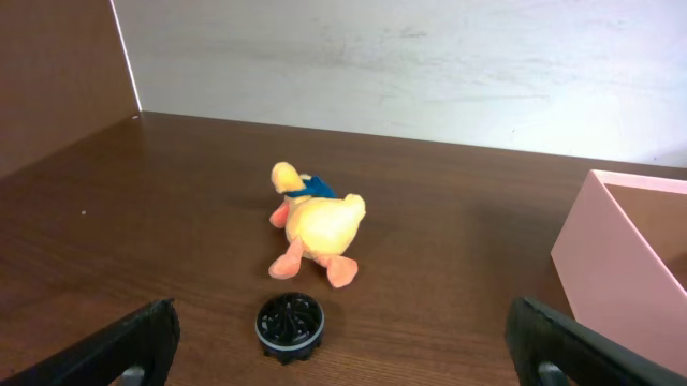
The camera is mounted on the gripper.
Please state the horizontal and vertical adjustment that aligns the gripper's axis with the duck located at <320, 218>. It's 22 mm left and 90 mm down in the gripper's frame.
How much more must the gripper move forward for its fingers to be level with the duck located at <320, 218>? That'd be 209 mm.
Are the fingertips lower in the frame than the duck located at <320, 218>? Yes.
